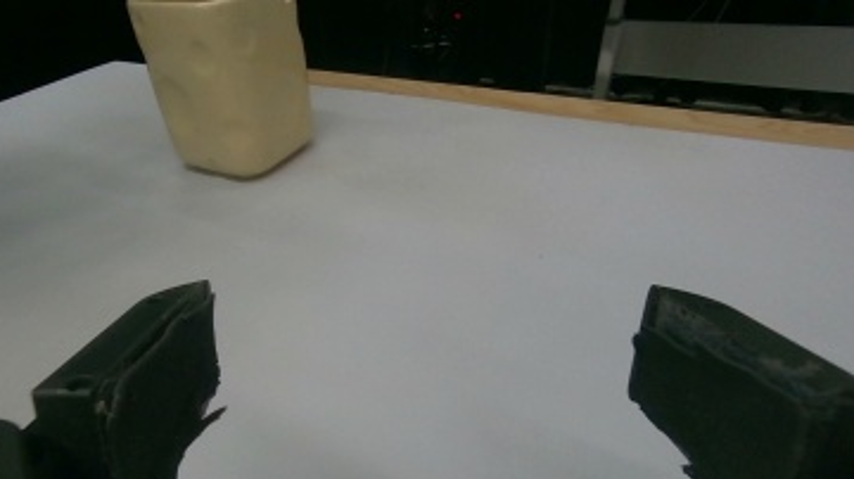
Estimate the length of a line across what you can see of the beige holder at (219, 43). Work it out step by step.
Real size ≈ 9.7 cm
Edge pixels: (155, 92), (303, 75)
Apparent size = √((303 − 155)² + (92 − 75)²) = 149 px
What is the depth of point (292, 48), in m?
0.334
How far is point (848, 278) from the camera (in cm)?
22.8
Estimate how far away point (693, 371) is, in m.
0.076
